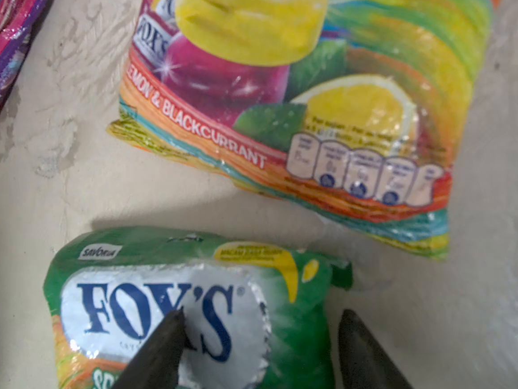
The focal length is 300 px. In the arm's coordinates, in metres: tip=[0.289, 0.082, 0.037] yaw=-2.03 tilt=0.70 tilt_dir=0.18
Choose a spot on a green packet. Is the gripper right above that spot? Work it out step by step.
Green packet: pixel (249, 291)
Spot straight below the gripper: (257, 332)
Offset right in the image: about 0.003 m
Offset up in the image: about 0.015 m
Image right, in the arm's axes = (cos(yaw), sin(yaw)) = (cos(-2.03), sin(-2.03)) = (-0.443, -0.896)
Image up, in the arm's axes = (-sin(yaw), cos(yaw)) = (0.896, -0.443)
Move = offset right * image right + offset up * image up = 0.003 * (-0.443, -0.896) + 0.015 * (0.896, -0.443) = (0.012, -0.009) m
New position = tip + move = (0.289, 0.082) + (0.012, -0.009) = (0.301, 0.073) m
Distance to move = sqrt(0.012^2 + (-0.009)^2) = 0.015 m
Lined up (within 0.02 m)? 0.015 < 0.02, so yes
